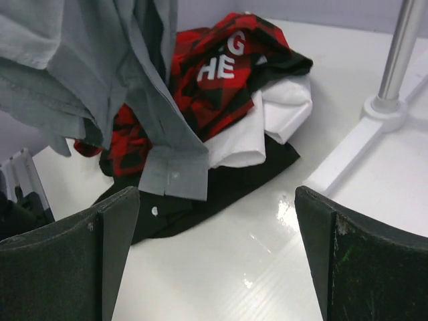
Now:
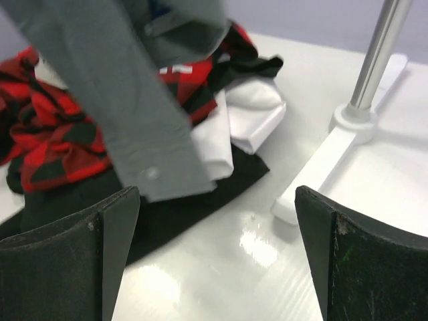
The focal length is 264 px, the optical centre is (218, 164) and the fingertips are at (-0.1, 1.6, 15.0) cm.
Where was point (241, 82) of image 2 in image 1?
[275, 83]
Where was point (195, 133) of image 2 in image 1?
[236, 128]
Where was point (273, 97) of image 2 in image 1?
[302, 95]
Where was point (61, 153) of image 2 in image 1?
[137, 146]
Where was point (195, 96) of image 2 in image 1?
[236, 98]
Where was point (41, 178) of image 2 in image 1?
[126, 166]
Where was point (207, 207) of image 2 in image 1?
[247, 187]
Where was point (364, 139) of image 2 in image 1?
[391, 128]
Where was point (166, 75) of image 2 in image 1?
[213, 80]
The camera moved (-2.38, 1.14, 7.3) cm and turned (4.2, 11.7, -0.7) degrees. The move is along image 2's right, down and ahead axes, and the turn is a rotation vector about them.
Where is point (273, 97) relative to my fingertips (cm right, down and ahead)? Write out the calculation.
Match in image 1: (302, 95)
Lens distortion: small
With the camera's turn undone = (302, 95) rotated by (-4.2, -11.7, 0.7) degrees = (245, 118)
Disparity in x = 245 − 273 = -28 px
Pixels from centre = 245 − 218 = 27 px
Depth = (focal length × move right − pixels from centre × move ahead) / disparity = (264 × (-2.38) − 27 × 7.3) / (-28) = (-628.32 − 197.1) / (-28) = -825.42 / (-28) = 29.5 cm
Right of the camera = (x − centre x) × depth / focal length = (273 − 218) × 29.5 / 264 = 6.1 cm
Down from the camera = (y − centre y) × depth / focal length = (97 − 164) × 29.5 / 264 = -7.5 cm
Offset = (right, down, depth) − fingertips = (6.1, -7.5, 29.5) − (-0.1, 1.6, 15.0) = (6.2, -9.1, 14.5) cm
Would the fingertips close on that exact spot? no
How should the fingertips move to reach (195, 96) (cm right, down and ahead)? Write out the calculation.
Match in image 1: (236, 98)
Lens distortion: small
With the camera's turn undone = (236, 98) rotated by (-4.2, -11.7, 0.7) degrees = (183, 118)
Disparity in y = 118 − 96 = 22 px
Pixels from centre = 118 − 164 = -46 px
Depth = (focal length × move down − pixels from centre × move ahead) / disparity = (264 × 1.14 − (-46) × 7.3) / 22 = (300.96 − (-335.8)) / 22 = 636.76 / 22 = 28.9 cm
Right of the camera = (x − centre x) × depth / focal length = (195 − 218) × 28.9 / 264 = -2.5 cm
Down from the camera = (y − centre y) × depth / focal length = (96 − 164) × 28.9 / 264 = -7.4 cm
Offset = (right, down, depth) − fingertips = (-2.5, -7.4, 28.9) − (-0.1, 1.6, 15.0) = (-2.4, -9.0, 13.9) cm
Would the fingertips close on that exact spot? no
